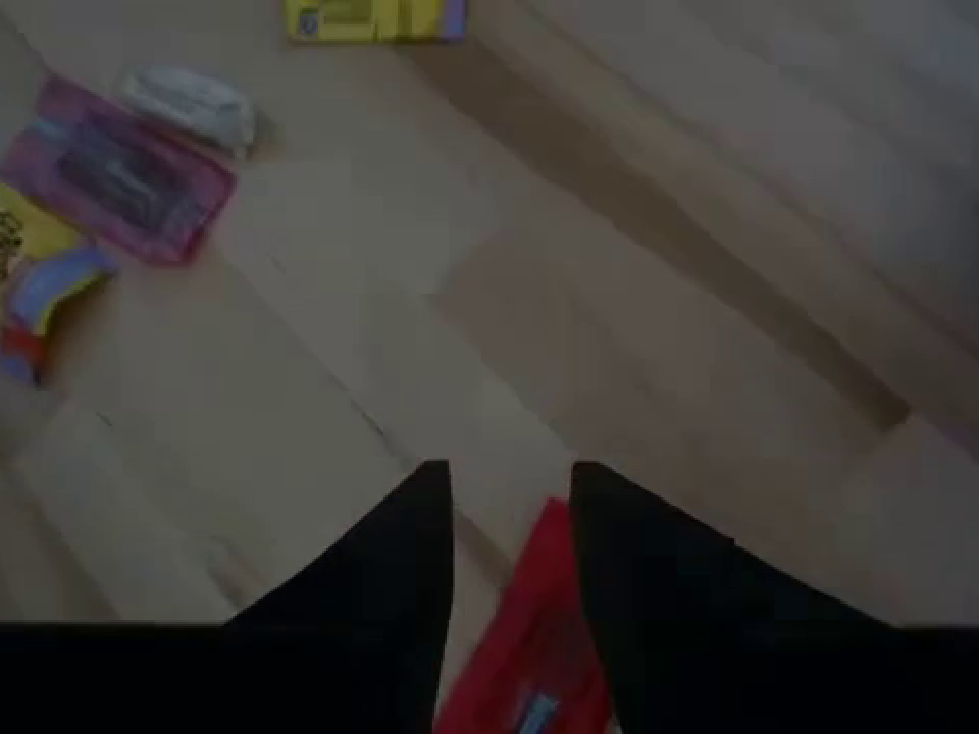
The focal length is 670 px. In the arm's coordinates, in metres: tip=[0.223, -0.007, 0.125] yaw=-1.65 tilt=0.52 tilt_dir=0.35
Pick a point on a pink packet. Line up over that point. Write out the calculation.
Pink packet: at (125, 182)
Spot straight below the gripper: (572, 466)
Error right in the image ≈ -0.192 m
Error up in the image ≈ 0.121 m
Image right, in the arm's axes = (cos(yaw), sin(yaw)) = (cos(-1.65), sin(-1.65)) = (-0.079, -0.997)
Image up, in the arm's axes = (-sin(yaw), cos(yaw)) = (0.997, -0.079)
Move = error right * image right + error up * image up = -0.192 * (-0.079, -0.997) + 0.121 * (0.997, -0.079) = (0.136, 0.182) m
Goal = tip + move = (0.223, -0.007) + (0.136, 0.182) = (0.359, 0.175) m
Distance to move = sqrt(0.136^2 + 0.182^2) = 0.227 m
Lined up before moving (within 0.02 m)? 0.227 >= 0.02, so no
